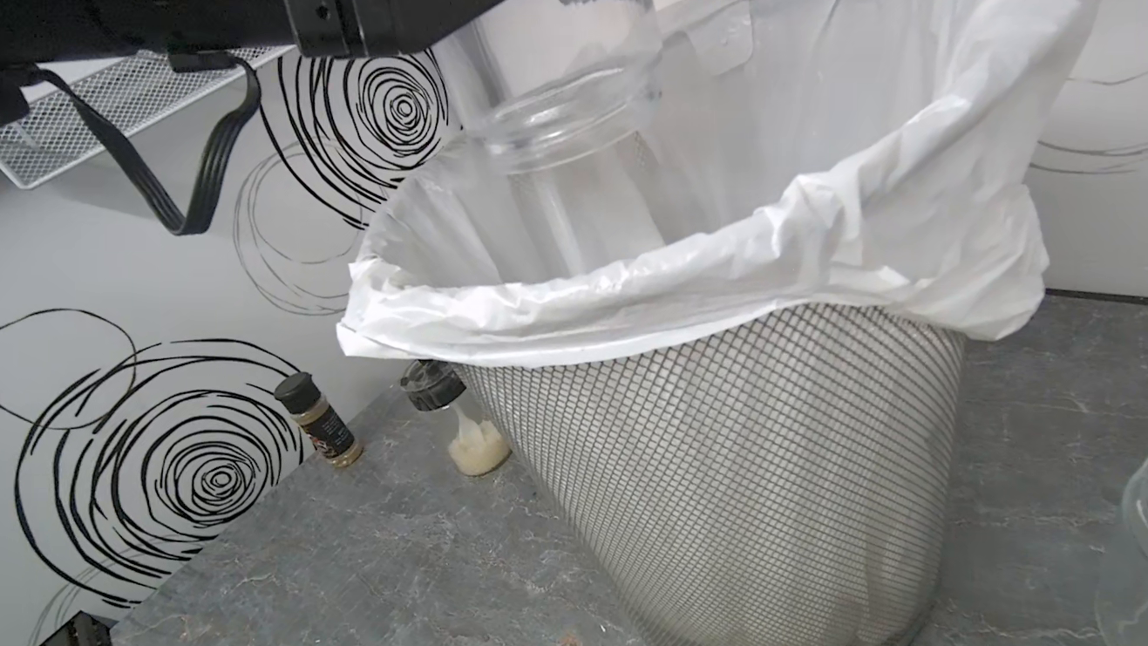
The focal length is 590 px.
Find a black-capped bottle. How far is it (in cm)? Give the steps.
Position in the image: (299, 394)
Opposite edges: (286, 377), (353, 462)
Span in pixels = √((353 − 286)² + (462 − 377)²) = 108 px
True span ≈ 11.3 cm
Distance = focal length × true span ÷ span in pixels = 590 × 11.3 ÷ 108 = 61.7 cm
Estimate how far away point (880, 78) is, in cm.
27.0
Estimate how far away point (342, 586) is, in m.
0.54
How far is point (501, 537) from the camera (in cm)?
51.0
